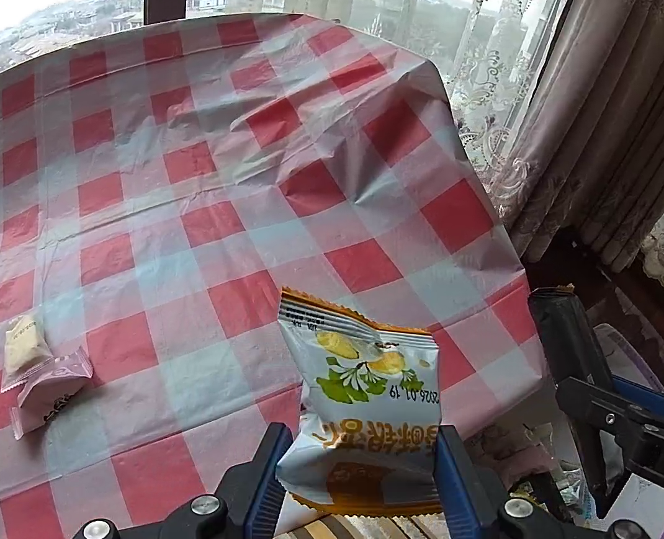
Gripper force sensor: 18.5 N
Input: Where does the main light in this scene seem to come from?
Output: Daylight from the window
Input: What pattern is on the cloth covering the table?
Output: Red and white checks
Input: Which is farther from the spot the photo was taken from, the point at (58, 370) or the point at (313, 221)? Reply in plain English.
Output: The point at (313, 221) is the more distant one.
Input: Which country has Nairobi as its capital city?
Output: Nairobi is the capital of Kenya.
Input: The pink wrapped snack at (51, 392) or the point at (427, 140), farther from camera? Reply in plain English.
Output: The point at (427, 140).
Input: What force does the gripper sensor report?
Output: The gripper force sensor reports 18.5 N.
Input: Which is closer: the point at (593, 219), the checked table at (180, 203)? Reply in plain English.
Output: Should be the checked table at (180, 203).
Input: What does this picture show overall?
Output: A gripper holds a white and orange snack packet in front of a table with a checked cloth, with two small wrapped items on it and a curtained window behind.
